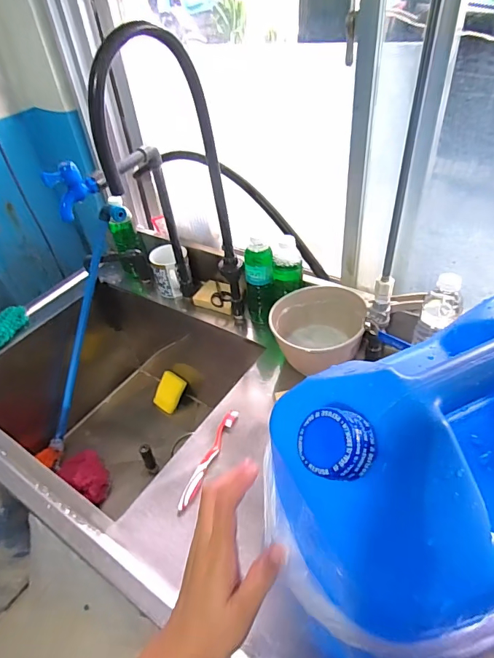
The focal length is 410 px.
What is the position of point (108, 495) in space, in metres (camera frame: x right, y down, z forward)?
(-0.350, 0.422, 1.048)

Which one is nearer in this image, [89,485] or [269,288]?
[269,288]

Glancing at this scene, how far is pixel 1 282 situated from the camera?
1.153 m

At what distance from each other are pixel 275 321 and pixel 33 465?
1.630 ft

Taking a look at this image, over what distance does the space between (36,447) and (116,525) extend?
589mm

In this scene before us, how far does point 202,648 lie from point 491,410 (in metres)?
0.269

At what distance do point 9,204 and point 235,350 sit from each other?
76.6cm

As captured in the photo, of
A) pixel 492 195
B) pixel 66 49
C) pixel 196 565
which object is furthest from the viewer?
pixel 66 49

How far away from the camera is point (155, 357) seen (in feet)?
4.306

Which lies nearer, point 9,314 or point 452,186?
point 452,186

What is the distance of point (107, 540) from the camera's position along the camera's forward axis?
23.58 inches

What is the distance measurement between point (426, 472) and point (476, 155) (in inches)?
23.11

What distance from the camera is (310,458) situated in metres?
0.230

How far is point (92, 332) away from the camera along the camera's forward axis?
3.794 feet

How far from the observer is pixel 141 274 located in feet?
3.534

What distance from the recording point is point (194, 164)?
3.137 ft

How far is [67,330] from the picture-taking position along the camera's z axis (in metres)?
1.066

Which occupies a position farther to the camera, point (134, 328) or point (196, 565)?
point (134, 328)

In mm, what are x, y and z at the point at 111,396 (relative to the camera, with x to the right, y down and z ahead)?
(-410, 205, 1256)

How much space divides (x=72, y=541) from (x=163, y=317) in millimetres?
758

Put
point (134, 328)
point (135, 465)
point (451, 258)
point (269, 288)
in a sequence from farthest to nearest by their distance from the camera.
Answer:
1. point (134, 328)
2. point (135, 465)
3. point (269, 288)
4. point (451, 258)

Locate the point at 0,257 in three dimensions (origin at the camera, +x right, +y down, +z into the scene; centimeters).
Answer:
(-67.8, -19.7, 113.6)

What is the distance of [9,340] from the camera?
0.951 m
